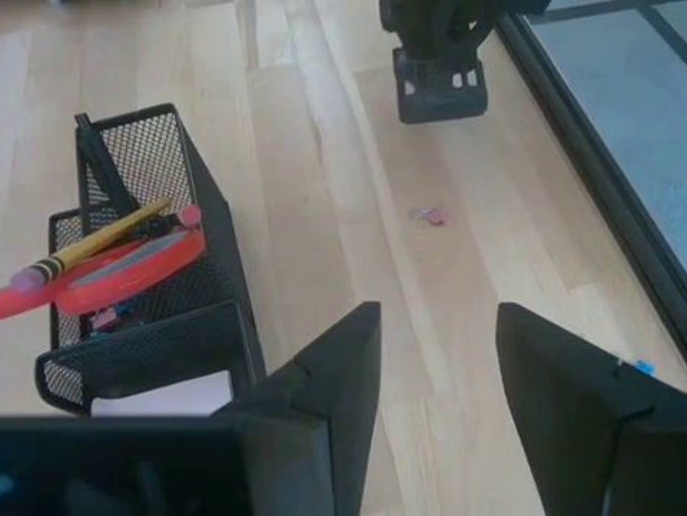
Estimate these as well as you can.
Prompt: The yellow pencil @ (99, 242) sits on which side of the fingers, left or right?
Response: left

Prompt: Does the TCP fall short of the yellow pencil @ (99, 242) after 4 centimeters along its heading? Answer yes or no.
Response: yes

